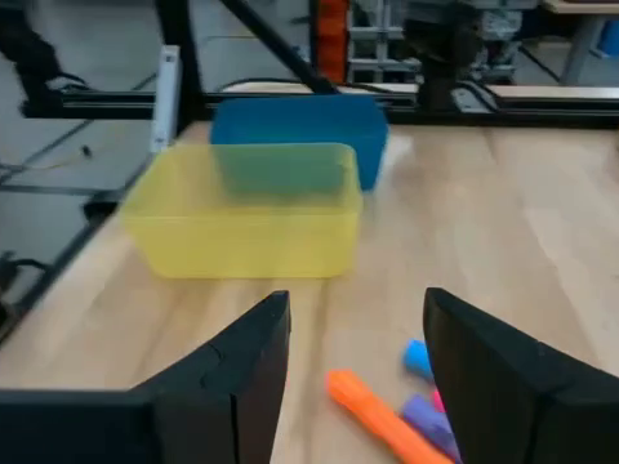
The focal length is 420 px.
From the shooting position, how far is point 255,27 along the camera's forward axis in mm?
541

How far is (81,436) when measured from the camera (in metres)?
0.04

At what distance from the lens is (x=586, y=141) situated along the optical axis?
0.54 metres

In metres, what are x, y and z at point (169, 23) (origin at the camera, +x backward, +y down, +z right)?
(-0.545, -0.273, -0.183)

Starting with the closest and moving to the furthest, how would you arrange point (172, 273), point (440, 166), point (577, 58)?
point (172, 273)
point (440, 166)
point (577, 58)

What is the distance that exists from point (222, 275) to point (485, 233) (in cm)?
24.3

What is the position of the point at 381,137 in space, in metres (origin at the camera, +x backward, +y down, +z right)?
(-0.426, -0.097, 0.073)

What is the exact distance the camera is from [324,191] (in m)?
0.42

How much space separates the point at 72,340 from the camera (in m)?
0.30

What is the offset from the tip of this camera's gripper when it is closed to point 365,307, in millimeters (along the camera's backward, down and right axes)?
(-212, 39, 32)

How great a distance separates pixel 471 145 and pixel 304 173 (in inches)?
10.09

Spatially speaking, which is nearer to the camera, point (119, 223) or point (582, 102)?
point (119, 223)

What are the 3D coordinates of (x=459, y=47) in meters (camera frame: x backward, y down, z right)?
(-0.523, -0.234, 0.190)

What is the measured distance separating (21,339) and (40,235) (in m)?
1.75

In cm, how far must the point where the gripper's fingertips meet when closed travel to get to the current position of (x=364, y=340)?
19.6

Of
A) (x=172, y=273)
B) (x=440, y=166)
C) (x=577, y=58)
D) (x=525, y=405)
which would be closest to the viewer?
(x=525, y=405)

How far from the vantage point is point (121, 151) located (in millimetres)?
2428

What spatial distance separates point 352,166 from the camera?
365 mm

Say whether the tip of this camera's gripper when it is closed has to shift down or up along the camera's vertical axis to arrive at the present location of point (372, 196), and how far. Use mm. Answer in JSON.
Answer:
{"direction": "up", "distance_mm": 57}

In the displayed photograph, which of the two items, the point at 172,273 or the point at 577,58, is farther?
the point at 577,58

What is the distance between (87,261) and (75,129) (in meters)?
2.78

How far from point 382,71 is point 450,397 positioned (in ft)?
7.32

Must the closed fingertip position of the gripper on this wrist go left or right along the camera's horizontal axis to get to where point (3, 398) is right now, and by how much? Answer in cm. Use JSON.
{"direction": "left", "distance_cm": 3.7}

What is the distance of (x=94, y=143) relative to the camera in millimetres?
2521

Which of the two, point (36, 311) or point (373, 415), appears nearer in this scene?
point (373, 415)

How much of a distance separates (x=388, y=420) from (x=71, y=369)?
8.30 inches

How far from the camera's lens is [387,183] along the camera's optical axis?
0.47 metres
